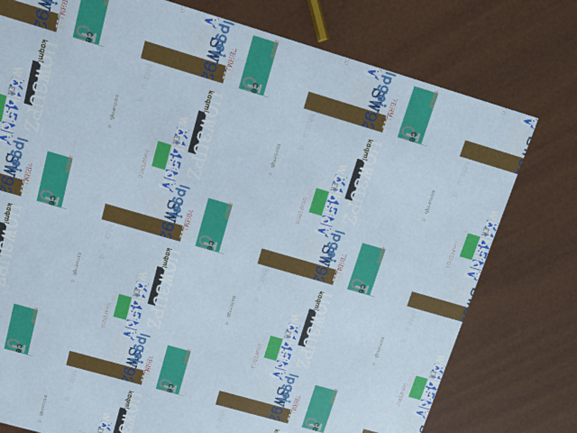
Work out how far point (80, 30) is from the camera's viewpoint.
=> It's roughly 21.7 cm from the lens.
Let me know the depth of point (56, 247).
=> 23.3 cm.
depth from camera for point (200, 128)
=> The camera is 22.5 cm from point (200, 128).
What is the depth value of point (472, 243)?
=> The depth is 23.6 cm.
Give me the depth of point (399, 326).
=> It's about 24.2 cm away.
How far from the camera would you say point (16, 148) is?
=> 22.5 cm or so.
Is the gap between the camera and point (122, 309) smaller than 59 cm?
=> Yes.
